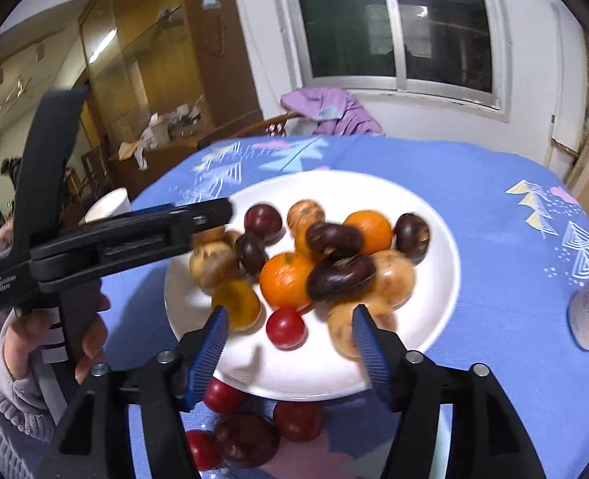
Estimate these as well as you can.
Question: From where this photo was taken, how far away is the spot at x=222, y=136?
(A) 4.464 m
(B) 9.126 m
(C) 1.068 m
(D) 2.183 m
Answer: C

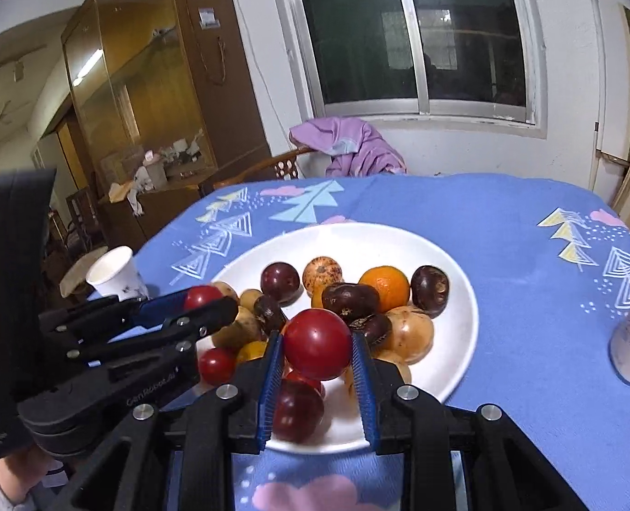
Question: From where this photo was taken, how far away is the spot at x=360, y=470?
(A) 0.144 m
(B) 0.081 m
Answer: A

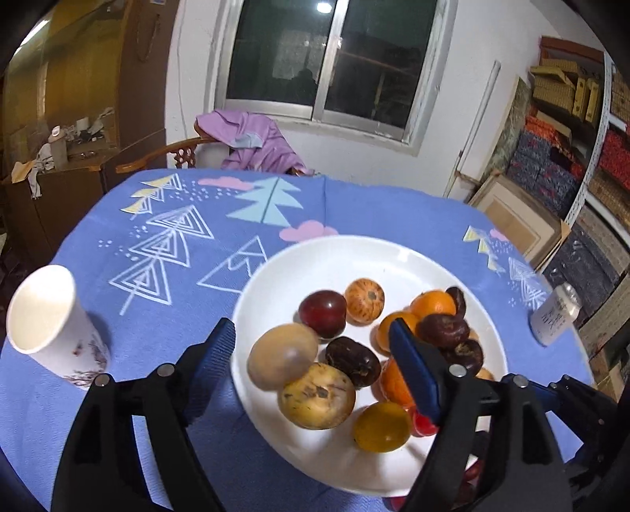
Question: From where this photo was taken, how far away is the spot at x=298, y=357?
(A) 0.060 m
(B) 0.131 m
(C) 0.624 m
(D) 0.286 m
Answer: B

